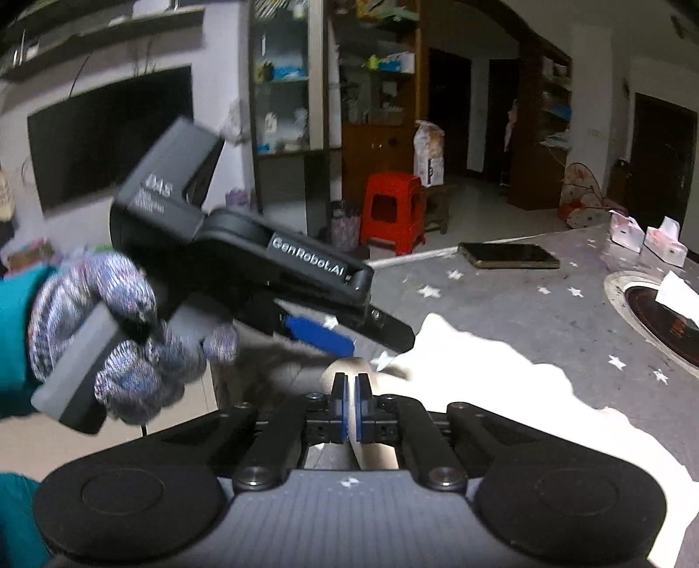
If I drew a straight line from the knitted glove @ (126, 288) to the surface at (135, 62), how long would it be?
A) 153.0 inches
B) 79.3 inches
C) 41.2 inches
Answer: B) 79.3 inches
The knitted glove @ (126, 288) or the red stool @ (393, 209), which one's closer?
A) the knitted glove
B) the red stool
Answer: A) the knitted glove
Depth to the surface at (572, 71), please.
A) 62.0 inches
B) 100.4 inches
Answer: B) 100.4 inches
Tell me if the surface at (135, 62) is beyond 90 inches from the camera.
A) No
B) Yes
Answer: A) No
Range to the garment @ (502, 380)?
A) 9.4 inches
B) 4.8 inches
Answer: A) 9.4 inches
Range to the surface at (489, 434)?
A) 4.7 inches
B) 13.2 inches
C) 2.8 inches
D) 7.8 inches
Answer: C) 2.8 inches
